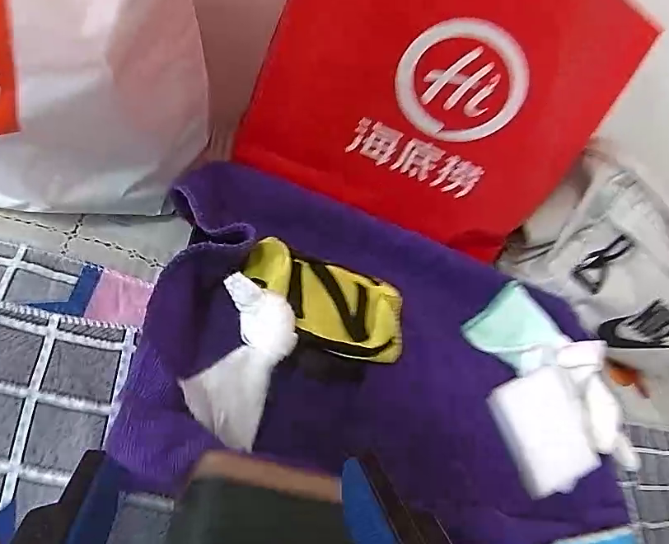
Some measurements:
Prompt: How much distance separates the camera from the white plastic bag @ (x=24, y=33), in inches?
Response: 6.6 inches

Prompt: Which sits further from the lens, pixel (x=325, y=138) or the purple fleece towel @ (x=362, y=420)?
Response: pixel (x=325, y=138)

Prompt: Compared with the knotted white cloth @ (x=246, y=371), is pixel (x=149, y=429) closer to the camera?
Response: yes

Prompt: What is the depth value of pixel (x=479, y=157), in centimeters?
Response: 33.9 centimeters

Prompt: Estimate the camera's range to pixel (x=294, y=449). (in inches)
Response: 9.9 inches

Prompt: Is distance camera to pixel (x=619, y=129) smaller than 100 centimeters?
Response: yes

